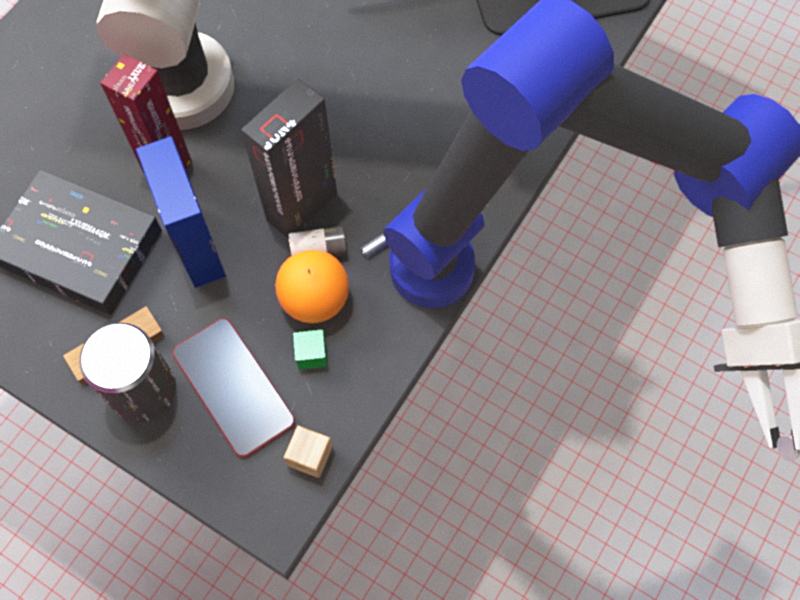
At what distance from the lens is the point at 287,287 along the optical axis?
1064 mm

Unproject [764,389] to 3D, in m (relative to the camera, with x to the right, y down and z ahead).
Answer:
(0.304, 0.075, 0.837)

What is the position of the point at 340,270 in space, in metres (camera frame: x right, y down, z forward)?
(-0.064, -0.032, 1.079)

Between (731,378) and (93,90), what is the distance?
1270mm

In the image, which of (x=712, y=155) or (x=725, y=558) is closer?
(x=712, y=155)

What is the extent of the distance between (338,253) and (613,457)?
2.999 ft

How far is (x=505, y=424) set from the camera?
186.7 centimetres

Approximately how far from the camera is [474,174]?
82.0 centimetres

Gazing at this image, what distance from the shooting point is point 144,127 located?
1.066 metres

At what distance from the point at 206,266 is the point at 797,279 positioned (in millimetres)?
1327

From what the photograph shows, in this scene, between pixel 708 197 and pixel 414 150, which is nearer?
pixel 708 197

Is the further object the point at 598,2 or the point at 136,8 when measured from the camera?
the point at 598,2

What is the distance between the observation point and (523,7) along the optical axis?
1.273m

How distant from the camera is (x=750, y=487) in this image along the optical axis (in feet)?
5.963

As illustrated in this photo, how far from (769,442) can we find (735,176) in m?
0.226

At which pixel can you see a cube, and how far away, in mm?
(308, 451), 1024 mm

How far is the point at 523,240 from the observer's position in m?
2.015

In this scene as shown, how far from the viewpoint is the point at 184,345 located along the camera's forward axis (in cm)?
110.0
